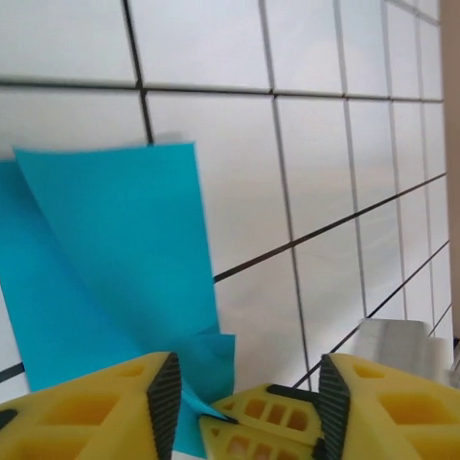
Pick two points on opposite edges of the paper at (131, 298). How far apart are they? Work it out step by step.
Actual size ≈ 9.5 cm
Opposite edges: (13, 324), (211, 281)
Size in pixels = √((211 - 13)² + (324 - 281)²) = 203 px
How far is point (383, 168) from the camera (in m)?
0.376
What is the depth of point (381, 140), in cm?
37.2
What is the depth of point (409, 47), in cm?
42.4
